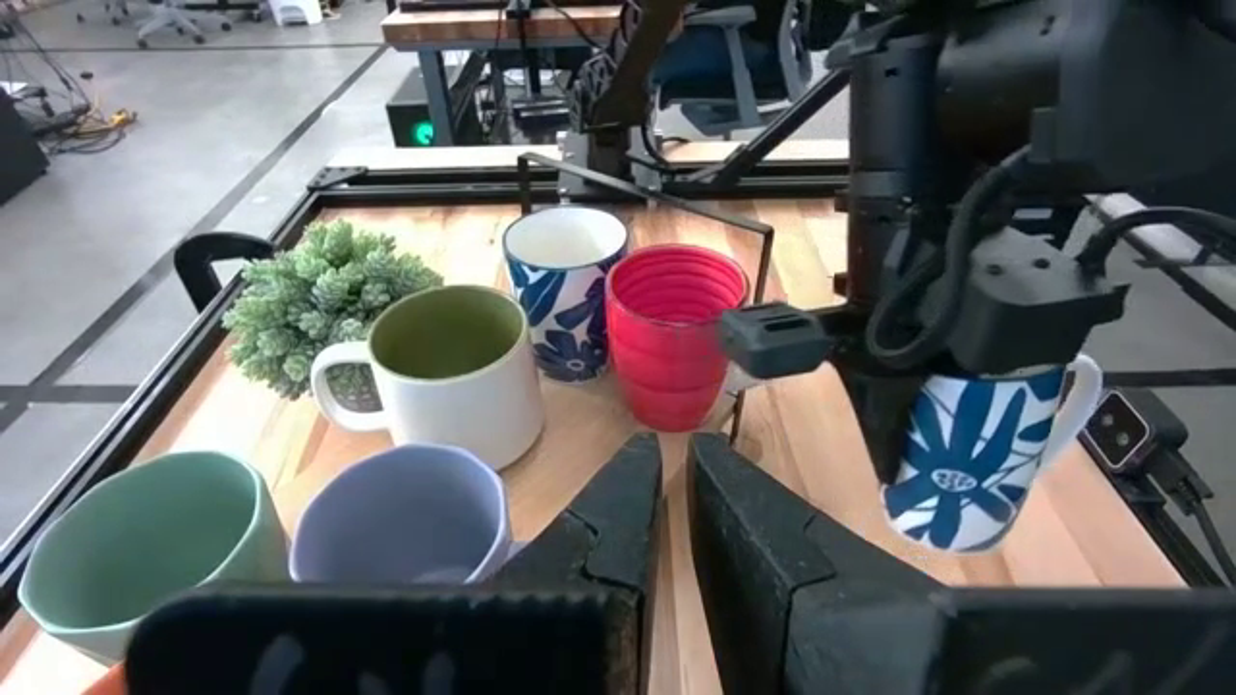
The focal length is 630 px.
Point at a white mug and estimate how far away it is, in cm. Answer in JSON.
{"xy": [445, 350], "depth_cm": 41.7}
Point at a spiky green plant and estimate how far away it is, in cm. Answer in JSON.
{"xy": [319, 290], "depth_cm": 42.4}
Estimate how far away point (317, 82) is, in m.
4.034
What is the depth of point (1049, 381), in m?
0.284
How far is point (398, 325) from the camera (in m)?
0.393
